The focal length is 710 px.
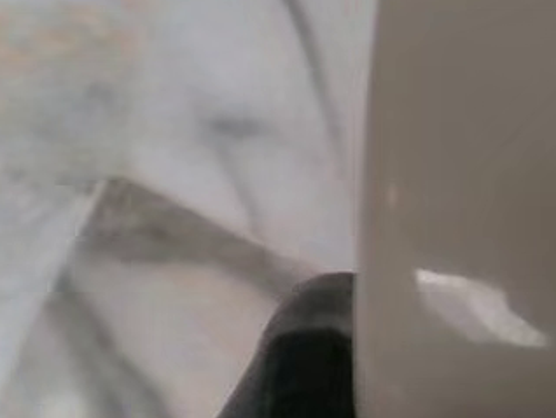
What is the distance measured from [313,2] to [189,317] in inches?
12.07

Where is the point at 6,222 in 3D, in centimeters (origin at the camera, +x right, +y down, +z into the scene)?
(-24.3, 1.4, 66.9)

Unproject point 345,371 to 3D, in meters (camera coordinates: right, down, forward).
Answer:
(0.006, 0.014, 0.061)

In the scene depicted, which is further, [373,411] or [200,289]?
[200,289]

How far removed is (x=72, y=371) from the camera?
64.9 centimetres

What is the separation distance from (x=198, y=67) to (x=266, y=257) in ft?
0.601

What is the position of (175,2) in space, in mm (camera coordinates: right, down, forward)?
(-90, -185, 669)

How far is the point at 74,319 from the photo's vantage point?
655mm

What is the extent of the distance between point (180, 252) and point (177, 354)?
91 mm

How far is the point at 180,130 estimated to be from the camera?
662mm

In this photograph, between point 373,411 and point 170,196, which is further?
point 170,196

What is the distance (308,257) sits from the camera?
643 mm

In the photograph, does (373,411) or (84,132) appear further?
(84,132)

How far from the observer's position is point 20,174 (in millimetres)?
672

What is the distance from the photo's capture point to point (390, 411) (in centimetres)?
5.6

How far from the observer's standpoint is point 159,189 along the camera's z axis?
0.661 meters

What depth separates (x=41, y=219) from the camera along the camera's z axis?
26.25 inches

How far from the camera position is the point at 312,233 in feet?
2.116

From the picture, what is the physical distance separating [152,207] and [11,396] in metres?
0.210

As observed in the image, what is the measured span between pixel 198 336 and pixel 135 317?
2.32 inches

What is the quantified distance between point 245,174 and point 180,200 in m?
0.063
